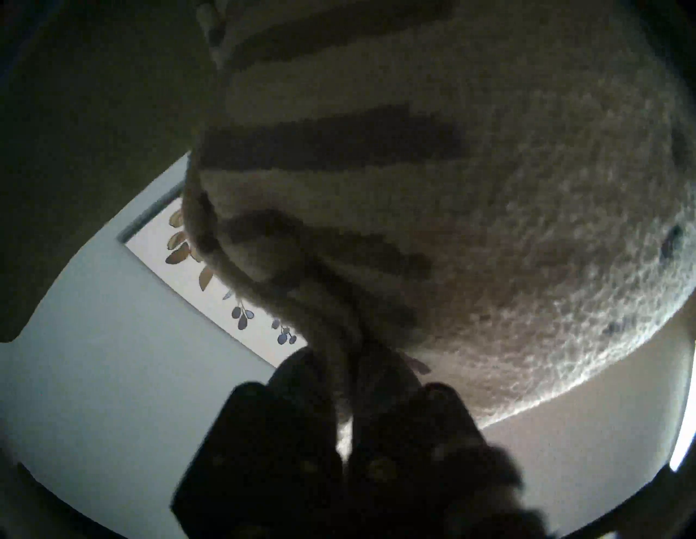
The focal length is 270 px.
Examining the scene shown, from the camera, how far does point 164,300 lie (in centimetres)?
77.7

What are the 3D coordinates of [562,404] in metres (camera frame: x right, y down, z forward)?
(1.081, 0.676, 1.096)

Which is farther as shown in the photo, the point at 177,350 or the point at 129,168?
the point at 177,350

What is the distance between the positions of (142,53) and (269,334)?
98.3 centimetres

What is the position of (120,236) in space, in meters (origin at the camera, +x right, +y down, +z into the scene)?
(-0.613, -0.086, 0.653)

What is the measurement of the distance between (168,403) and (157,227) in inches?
24.51

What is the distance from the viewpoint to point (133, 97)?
319 millimetres

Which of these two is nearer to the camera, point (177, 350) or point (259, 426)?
point (259, 426)

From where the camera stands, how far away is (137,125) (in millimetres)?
349

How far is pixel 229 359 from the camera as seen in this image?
3.230ft

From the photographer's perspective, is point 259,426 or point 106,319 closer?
point 259,426

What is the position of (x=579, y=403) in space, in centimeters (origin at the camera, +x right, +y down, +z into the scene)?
(115.4, 66.5, 104.9)

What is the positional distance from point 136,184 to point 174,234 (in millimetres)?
365

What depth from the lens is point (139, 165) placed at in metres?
0.393

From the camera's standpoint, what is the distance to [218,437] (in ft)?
0.197

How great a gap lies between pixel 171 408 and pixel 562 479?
5.591 feet

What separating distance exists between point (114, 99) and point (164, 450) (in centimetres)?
115.4

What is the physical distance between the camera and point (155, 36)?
287 mm

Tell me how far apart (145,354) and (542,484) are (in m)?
1.723

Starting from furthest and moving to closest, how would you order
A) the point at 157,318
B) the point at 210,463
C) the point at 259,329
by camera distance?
the point at 259,329 > the point at 157,318 > the point at 210,463

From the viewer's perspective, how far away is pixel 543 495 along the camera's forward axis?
899 mm

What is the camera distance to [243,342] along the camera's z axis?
1.003m

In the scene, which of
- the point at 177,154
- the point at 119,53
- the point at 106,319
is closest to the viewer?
the point at 119,53
